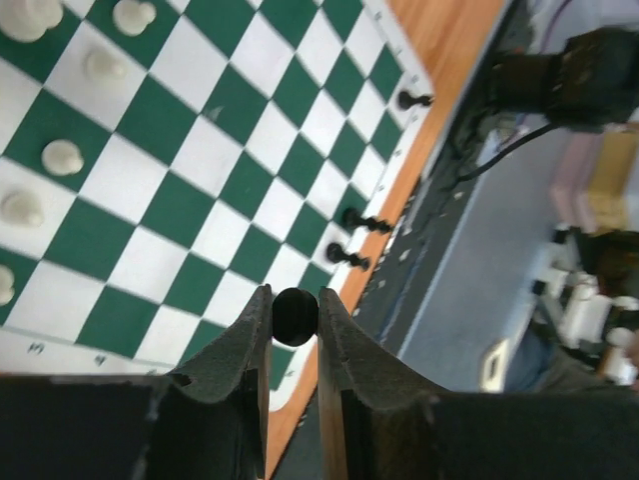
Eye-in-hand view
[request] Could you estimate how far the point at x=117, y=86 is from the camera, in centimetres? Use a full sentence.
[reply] The z-distance from the camera to the point at x=117, y=86 is 21.4 centimetres.
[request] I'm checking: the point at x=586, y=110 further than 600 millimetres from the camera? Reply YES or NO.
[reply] NO
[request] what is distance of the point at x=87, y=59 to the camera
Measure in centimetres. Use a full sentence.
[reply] From the viewpoint of this photo, the point at x=87, y=59 is 20.1 centimetres away.
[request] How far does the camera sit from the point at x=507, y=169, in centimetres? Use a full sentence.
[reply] The point at x=507, y=169 sits 60.5 centimetres from the camera.
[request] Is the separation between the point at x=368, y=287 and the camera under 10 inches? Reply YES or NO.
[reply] NO
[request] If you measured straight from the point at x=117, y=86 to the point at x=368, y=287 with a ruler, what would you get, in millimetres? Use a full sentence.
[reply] Measured in 3D, the distance from the point at x=117, y=86 to the point at x=368, y=287 is 296 millimetres.
